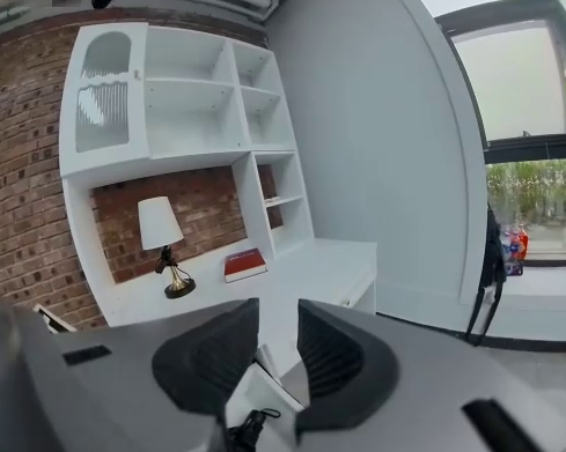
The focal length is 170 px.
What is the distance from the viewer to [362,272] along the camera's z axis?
646 mm

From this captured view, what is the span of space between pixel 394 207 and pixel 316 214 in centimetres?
57.0

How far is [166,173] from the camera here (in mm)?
762

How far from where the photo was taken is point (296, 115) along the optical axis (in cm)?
117.5

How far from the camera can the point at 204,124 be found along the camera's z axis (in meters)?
0.799

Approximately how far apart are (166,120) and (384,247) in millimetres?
1414

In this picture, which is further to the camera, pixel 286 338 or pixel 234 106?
pixel 234 106

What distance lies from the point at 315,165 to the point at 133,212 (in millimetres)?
1146

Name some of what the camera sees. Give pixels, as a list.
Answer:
- drawer [270,391]
- umbrella [242,434]

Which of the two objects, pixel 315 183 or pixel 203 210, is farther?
pixel 315 183

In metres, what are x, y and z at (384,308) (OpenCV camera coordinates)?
(0.727, 0.596, 1.108)

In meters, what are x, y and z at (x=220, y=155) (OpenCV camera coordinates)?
(-0.268, -0.301, 0.688)

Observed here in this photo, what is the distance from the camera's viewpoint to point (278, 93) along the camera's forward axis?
84.1 centimetres

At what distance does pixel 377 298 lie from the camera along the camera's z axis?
1.134 metres

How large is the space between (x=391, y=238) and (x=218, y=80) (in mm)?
1348

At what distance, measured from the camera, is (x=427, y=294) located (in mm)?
862

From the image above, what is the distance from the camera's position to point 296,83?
108.0 cm
